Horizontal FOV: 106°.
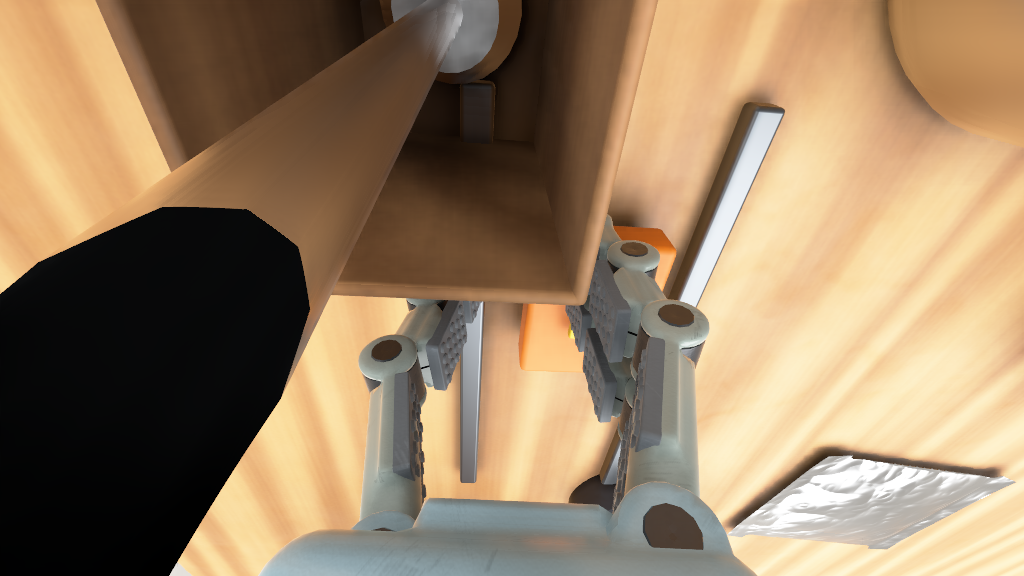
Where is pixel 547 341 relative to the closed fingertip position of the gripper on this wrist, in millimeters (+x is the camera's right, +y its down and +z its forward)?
(10, 29, 31)

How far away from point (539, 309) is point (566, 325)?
0.050ft

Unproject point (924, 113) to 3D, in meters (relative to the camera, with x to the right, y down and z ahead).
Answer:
(0.158, -0.067, 0.150)

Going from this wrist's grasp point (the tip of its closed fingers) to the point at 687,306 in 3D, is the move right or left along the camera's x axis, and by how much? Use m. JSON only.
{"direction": "right", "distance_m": 0.036}

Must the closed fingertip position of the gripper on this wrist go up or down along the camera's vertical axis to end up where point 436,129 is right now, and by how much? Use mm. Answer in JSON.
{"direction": "up", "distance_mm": 54}

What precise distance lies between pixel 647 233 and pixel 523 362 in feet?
0.26

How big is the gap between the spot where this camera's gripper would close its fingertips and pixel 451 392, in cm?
12.2

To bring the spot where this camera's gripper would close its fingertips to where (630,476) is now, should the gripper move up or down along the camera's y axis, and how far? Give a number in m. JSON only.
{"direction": "down", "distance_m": 0.037}

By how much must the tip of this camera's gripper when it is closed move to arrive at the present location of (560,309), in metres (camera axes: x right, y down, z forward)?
(0.015, 0.014, 0.020)

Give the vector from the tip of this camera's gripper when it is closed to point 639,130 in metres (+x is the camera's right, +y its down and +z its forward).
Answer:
(0.043, -0.056, 0.005)

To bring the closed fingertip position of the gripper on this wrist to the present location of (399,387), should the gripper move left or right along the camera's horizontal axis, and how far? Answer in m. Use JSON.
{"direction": "left", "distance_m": 0.032}

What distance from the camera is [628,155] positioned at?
0.513 ft

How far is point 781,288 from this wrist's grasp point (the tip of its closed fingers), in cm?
14.1

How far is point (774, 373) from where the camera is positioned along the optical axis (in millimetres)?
237

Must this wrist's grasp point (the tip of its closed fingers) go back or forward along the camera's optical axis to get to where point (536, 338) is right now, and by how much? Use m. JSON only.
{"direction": "forward", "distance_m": 0.030}

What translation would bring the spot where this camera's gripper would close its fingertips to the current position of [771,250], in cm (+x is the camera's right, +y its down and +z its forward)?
(11.7, -1.3, 3.9)

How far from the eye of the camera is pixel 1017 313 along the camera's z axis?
0.21m

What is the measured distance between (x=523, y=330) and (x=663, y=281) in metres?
0.06

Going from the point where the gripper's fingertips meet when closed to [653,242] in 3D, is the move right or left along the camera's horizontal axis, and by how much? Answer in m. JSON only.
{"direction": "right", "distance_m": 0.050}

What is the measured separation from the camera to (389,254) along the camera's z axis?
7.7cm
